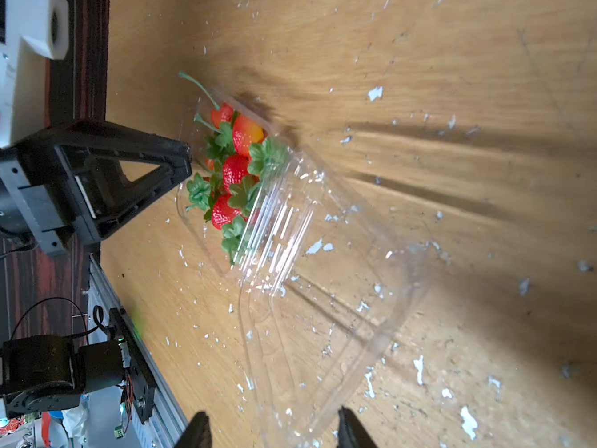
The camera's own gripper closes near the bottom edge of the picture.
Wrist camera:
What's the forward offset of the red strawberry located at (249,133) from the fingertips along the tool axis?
0.140m
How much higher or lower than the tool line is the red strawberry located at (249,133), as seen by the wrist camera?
up: 0.069m
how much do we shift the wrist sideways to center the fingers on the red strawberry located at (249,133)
left: 0.009m
